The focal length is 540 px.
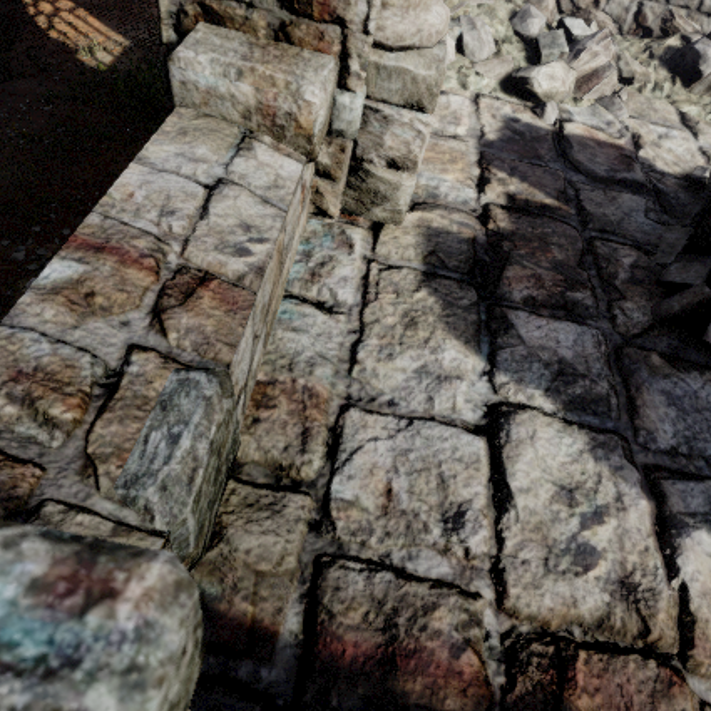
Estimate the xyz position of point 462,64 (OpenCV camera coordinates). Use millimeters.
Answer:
(1286, -3475, 6464)

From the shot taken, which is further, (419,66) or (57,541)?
(419,66)

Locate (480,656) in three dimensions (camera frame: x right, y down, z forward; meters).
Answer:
(0.58, 1.38, 2.42)

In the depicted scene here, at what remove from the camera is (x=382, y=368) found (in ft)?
11.1

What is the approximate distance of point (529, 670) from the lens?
2.42 meters

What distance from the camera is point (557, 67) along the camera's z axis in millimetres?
6335

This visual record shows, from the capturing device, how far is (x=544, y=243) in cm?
460

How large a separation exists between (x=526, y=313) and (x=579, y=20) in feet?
17.7

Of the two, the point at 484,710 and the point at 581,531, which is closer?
the point at 484,710

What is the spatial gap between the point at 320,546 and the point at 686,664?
187cm

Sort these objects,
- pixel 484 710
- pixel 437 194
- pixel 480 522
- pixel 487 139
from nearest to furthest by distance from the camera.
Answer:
pixel 484 710 < pixel 480 522 < pixel 437 194 < pixel 487 139

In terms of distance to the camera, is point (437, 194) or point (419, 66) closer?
point (419, 66)

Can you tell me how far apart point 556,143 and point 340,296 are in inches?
145

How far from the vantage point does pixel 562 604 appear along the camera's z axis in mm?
2640

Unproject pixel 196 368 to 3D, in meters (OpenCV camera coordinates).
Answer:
(-0.62, 0.06, 2.11)

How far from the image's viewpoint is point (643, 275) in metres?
4.57

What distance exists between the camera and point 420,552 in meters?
2.67

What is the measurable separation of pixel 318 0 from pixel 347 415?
7.86ft

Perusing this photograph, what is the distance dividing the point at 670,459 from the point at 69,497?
11.0ft

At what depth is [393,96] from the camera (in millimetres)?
3613

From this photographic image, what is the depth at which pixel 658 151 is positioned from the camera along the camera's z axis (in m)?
6.24

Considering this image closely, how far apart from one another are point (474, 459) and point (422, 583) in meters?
0.80

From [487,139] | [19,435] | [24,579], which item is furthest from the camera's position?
[487,139]
